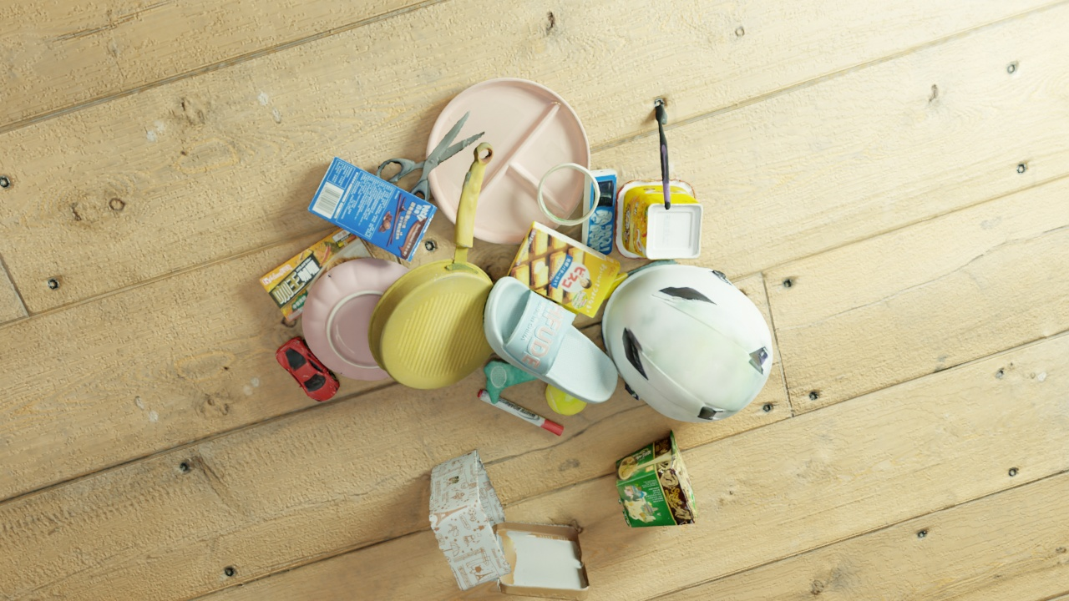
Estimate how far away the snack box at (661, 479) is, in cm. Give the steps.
Opposite edges: (668, 433), (694, 522)
Physical span across the line of sight: about 14.4 cm
Apparent span = sqrt((694 - 668)^2 + (522 - 433)^2) = 93 px
Focal length: about 770 px
Distance = focal length * physical span / apparent span = 770 * 14.4 / 93 = 119.2 cm
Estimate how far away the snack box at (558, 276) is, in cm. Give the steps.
Opposite edges: (519, 248), (609, 293)
Physical span across the line of sight: about 14.3 cm
Apparent span = sqrt((609 - 519)^2 + (293 - 248)^2) = 101 px
Distance = focal length * physical span / apparent span = 770 * 14.3 / 101 = 109.0 cm
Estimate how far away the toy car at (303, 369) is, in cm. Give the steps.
Opposite edges: (283, 343), (332, 398)
Physical span across the line of sight: about 10.7 cm
Apparent span = sqrt((332 - 283)^2 + (398 - 343)^2) = 74 px
Distance = focal length * physical span / apparent span = 770 * 10.7 / 74 = 111.3 cm
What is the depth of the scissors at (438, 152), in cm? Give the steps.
Opposite edges: (375, 174), (483, 132)
Physical span across the line of sight: about 15.8 cm
Apparent span = sqrt((483 - 375)^2 + (174 - 132)^2) = 116 px
Distance = focal length * physical span / apparent span = 770 * 15.8 / 116 = 104.9 cm
